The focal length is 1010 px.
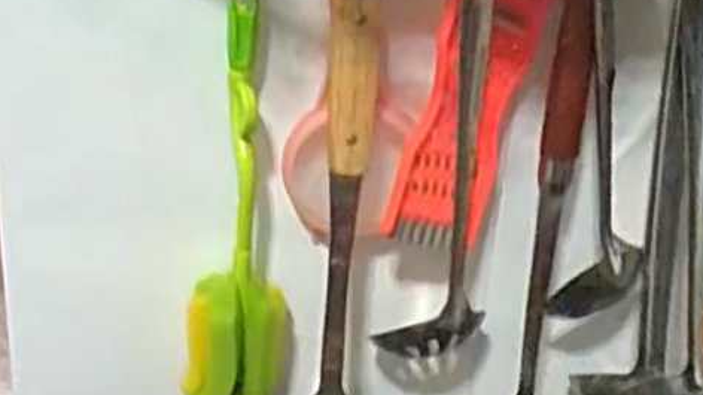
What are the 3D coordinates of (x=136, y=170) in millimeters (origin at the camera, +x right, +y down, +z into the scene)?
(-178, -22, 839)

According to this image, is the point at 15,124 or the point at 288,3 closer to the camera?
the point at 288,3

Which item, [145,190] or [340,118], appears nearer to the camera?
[340,118]

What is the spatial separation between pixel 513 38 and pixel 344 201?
132 millimetres

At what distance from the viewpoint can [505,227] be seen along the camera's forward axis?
603 millimetres

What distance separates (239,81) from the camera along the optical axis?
56.2 centimetres

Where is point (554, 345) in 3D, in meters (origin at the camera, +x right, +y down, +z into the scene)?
(0.134, 0.097, 0.669)

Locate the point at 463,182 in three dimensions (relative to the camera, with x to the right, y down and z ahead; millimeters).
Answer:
(65, -9, 588)

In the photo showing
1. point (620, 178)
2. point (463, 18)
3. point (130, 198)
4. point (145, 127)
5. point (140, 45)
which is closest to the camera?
point (463, 18)

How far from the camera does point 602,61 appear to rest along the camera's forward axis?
534mm

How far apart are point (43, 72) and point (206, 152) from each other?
152 millimetres

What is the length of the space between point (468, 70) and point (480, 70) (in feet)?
0.035

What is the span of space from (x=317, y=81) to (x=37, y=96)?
353 mm

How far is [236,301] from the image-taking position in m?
0.605

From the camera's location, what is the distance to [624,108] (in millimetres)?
594

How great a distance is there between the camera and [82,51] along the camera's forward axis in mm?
748

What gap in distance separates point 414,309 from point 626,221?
145mm

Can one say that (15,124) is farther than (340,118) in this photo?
Yes

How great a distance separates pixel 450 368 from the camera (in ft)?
2.198

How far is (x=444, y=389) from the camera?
0.681 metres

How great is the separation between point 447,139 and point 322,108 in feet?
0.239

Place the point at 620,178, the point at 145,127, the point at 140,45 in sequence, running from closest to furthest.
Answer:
1. the point at 620,178
2. the point at 140,45
3. the point at 145,127

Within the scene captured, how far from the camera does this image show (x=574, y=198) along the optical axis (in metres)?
0.570
